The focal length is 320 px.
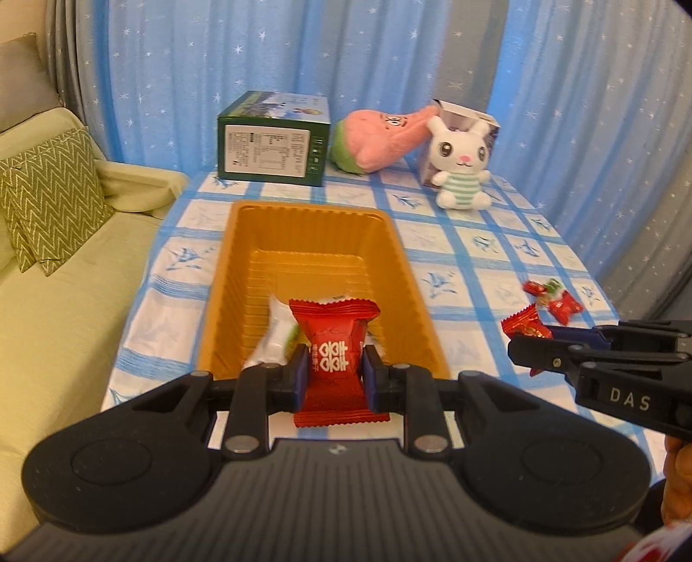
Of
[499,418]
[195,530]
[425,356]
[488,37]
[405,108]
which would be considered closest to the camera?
[195,530]

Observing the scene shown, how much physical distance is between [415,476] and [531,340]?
14.8cm

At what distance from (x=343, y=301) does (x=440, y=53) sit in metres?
0.774

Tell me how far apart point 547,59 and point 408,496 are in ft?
3.293

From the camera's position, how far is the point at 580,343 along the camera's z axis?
0.445 feet

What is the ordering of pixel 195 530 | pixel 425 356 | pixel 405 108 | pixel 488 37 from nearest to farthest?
pixel 195 530, pixel 425 356, pixel 488 37, pixel 405 108

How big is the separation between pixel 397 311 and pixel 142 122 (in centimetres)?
116.4

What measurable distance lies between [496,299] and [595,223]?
0.826 meters

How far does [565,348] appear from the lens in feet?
0.452

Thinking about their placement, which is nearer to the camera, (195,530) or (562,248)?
(195,530)

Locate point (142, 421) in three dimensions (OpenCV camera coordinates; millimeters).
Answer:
(-46, 35, 61)

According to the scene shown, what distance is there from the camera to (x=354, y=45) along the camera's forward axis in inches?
27.37

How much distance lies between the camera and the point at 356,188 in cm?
61.7

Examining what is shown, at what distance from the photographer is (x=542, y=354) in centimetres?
15.2

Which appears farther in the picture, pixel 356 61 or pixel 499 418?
pixel 356 61

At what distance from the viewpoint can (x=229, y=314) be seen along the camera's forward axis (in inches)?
12.00

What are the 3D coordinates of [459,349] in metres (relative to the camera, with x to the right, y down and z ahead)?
(0.149, 0.093, 0.367)

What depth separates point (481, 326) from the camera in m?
0.400

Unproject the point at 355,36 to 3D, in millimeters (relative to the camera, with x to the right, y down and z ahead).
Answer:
(47, -620, 676)

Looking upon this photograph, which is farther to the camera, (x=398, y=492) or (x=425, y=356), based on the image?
(x=425, y=356)

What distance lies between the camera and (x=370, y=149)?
588 millimetres

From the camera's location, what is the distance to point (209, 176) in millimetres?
574

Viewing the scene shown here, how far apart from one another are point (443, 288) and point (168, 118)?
1073 millimetres
